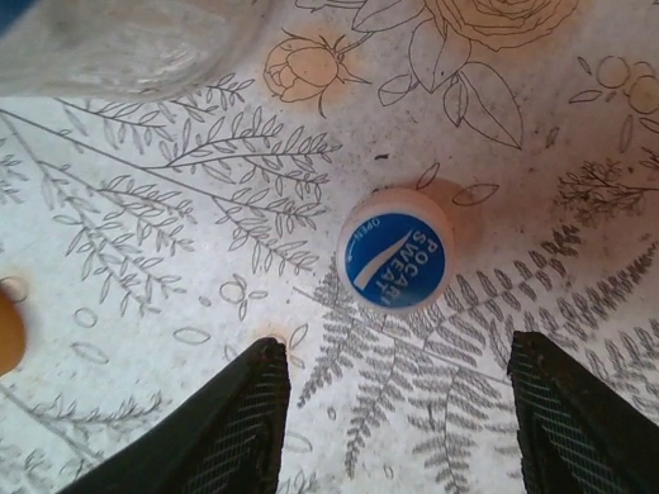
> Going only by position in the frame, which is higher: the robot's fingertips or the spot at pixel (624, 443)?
the robot's fingertips
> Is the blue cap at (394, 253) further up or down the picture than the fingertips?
up
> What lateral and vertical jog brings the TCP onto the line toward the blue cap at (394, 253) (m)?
0.001 m to the left, 0.006 m up
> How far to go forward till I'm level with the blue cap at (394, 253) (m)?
roughly 0.028 m
